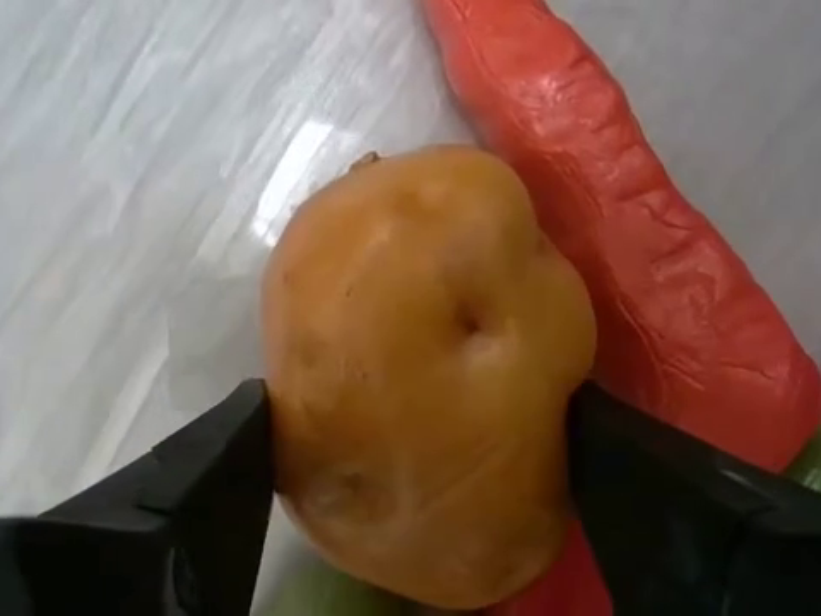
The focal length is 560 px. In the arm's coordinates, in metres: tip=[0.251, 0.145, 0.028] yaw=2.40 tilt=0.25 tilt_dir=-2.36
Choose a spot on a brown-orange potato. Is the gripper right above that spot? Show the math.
Brown-orange potato: pixel (413, 358)
Going straight down, the gripper lands at: (419, 410)
Gap right in the image ≈ -0.004 m
Gap up in the image ≈ 0.014 m
Image right, in the arm's axes = (cos(yaw), sin(yaw)) = (cos(2.40), sin(2.40)) = (-0.737, 0.675)
Image up, in the arm's axes = (-sin(yaw), cos(yaw)) = (-0.675, -0.737)
Move = gap right × image right + gap up × image up = -0.004 × (-0.737, 0.675) + 0.014 × (-0.675, -0.737) = (-0.007, -0.013) m
Goal = tip + move = (0.251, 0.145) + (-0.007, -0.013) = (0.244, 0.132) m
Length of the move = √((-0.007)² + (-0.013)²) = 0.015 m
Lined up (within 0.02 m)? 0.015 < 0.02, so yes
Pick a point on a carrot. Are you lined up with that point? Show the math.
Carrot: pixel (637, 257)
Going straight down, the gripper lands at: (419, 410)
Gap right in the image ≈ 0.046 m
Gap up in the image ≈ 0.030 m
Image right, in the arm's axes = (cos(yaw), sin(yaw)) = (cos(2.40), sin(2.40)) = (-0.737, 0.675)
Image up, in the arm's axes = (-sin(yaw), cos(yaw)) = (-0.675, -0.737)
Move = gap right × image right + gap up × image up = 0.046 × (-0.737, 0.675) + 0.030 × (-0.675, -0.737) = (-0.054, 0.009) m
Goal = tip + move = (0.251, 0.145) + (-0.054, 0.009) = (0.197, 0.154) m
Length of the move = √((-0.054)² + 0.009²) = 0.055 m
Lined up (within 0.02 m)? 0.055 ≥ 0.02, so no
